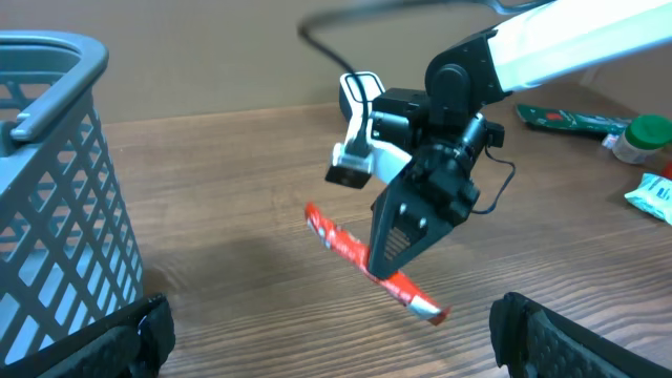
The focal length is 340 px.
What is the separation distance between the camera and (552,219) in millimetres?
548

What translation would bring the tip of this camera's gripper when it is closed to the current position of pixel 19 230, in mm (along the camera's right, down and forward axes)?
(-176, -11, 92)

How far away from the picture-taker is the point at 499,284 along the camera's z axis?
1.473ft

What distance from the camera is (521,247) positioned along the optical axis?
49.9 centimetres

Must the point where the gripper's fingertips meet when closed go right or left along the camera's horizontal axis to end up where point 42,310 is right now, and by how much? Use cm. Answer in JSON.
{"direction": "left", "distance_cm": 17.4}

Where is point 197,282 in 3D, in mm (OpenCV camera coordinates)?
(-175, 116, 425)

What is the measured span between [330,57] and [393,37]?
14.9cm

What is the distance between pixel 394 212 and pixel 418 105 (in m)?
0.120

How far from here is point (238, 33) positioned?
25.76 inches

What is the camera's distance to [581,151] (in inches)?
27.88

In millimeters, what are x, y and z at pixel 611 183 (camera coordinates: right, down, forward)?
(513, -13, 632)

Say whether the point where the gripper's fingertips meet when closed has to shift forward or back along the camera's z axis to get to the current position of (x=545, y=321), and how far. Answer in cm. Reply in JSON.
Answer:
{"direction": "back", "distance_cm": 2.0}

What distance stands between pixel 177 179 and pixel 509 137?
2.197 ft

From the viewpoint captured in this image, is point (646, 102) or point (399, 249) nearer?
point (399, 249)

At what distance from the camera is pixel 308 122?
28.80 inches

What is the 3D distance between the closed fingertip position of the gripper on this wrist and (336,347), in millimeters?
312

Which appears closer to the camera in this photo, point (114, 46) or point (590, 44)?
point (590, 44)

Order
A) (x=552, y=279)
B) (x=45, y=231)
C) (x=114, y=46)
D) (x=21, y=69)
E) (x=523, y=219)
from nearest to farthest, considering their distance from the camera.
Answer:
1. (x=45, y=231)
2. (x=21, y=69)
3. (x=552, y=279)
4. (x=523, y=219)
5. (x=114, y=46)

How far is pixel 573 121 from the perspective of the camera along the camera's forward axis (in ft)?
2.535

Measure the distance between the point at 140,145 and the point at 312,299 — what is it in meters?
0.463

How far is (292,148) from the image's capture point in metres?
0.658

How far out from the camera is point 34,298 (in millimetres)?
192

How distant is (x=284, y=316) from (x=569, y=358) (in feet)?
1.201

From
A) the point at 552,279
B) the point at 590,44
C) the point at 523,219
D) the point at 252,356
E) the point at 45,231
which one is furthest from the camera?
the point at 523,219

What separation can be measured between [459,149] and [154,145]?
566 mm

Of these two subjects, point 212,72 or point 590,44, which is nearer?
point 590,44

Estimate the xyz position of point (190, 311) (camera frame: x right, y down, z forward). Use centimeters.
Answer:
(-17.2, 14.1, 39.5)
